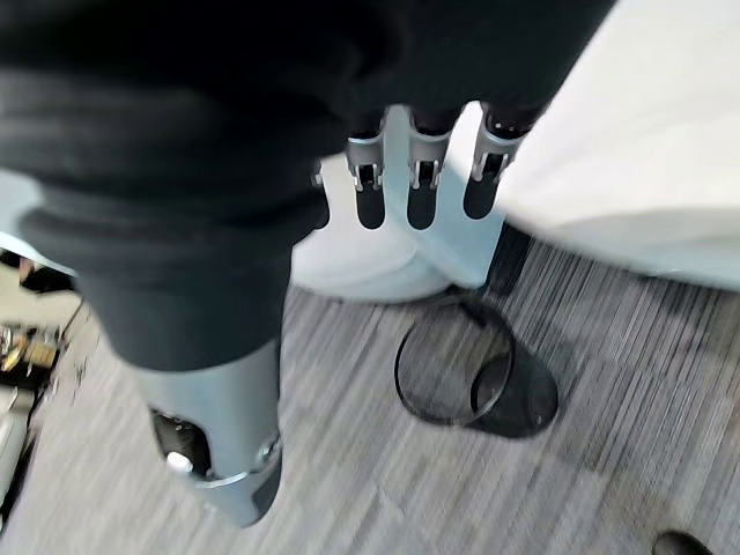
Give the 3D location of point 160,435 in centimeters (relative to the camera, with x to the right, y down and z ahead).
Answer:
(-4.0, 2.9, 7.5)

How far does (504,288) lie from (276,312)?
2.751 feet

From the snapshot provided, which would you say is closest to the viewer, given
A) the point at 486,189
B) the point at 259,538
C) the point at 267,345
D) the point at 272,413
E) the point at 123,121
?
the point at 123,121

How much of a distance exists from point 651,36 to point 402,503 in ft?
2.729

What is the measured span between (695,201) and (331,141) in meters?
0.121

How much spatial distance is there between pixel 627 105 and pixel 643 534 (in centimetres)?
64.5

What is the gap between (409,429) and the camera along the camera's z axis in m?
0.833

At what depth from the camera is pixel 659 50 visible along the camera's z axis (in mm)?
146

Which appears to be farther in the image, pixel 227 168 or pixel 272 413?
pixel 272 413

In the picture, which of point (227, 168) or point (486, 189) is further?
point (486, 189)

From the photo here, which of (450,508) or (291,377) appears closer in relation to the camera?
(450,508)

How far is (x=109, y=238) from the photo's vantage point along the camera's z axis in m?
0.046

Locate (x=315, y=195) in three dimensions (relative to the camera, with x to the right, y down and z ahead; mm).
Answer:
(-7, -18, 67)

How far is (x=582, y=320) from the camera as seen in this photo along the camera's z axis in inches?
27.47

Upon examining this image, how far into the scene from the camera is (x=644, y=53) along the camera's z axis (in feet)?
0.488

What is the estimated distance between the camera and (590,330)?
0.681 m

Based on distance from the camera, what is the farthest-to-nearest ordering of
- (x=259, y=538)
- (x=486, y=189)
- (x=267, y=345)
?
(x=259, y=538), (x=486, y=189), (x=267, y=345)

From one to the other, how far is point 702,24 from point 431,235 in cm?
45.4

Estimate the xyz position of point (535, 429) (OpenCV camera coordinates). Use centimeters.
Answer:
(31.6, 23.6, 63.0)

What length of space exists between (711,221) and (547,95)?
0.086m

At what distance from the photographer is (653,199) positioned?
0.121 m

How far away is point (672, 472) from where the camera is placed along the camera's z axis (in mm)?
525

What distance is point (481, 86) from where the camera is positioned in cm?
6.6
